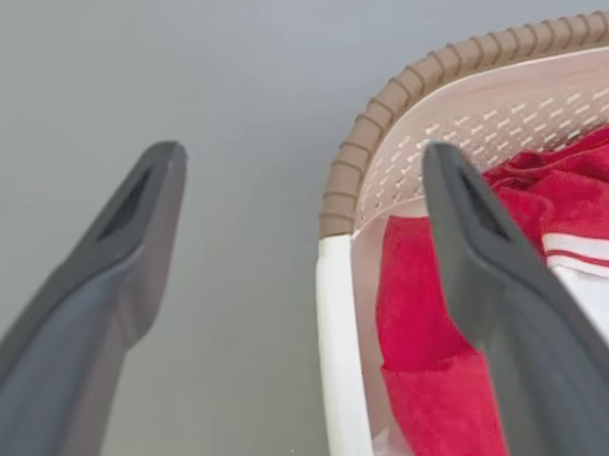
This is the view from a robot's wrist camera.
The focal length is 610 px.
Query: What's the spatial distance between pixel (x=22, y=423) and pixel (x=577, y=416), in centimeters? Roughly is fine.
Result: 6 cm
Query: Could you estimate how far pixel (x=471, y=219) is from the camera, in centimeters? Roughly is fine.
Result: 9 cm
Query: Depth to pixel (x=587, y=65), please. Use centimeters. Roughly is fine.
Result: 24 cm
Query: Does pixel (x=591, y=384) sit beyond the 3.2 cm mark from the camera?
Result: Yes
Query: How far does pixel (x=465, y=215) lie from the point of view of this shot, in centimeters? Roughly is fine.
Result: 9 cm
